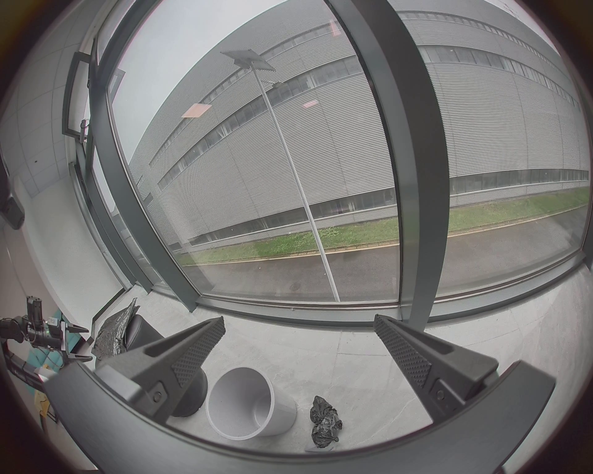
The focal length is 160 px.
Prompt: So how far away from us is point [265, 379] in this picture? Give it in cm. Reply in plain English.
Response: 35cm or so.

Prompt: How distant is point [179, 196] from point [168, 155]? Give it in cm. Reply in plain English.
Response: About 21cm apart.

Prompt: Order point [179, 196] and point [341, 164] by distance to the camera: which is closest? Reply in plain English.
Response: It's point [341, 164].

Prompt: how much further is point [209, 208] than point [279, 133] from the cam
Give it in cm. Reply in plain English.
Response: About 24cm further away.

Prompt: Is the distance from the camera to point [402, 249] smaller than the distance from the camera to point [168, 155]?
Response: Yes

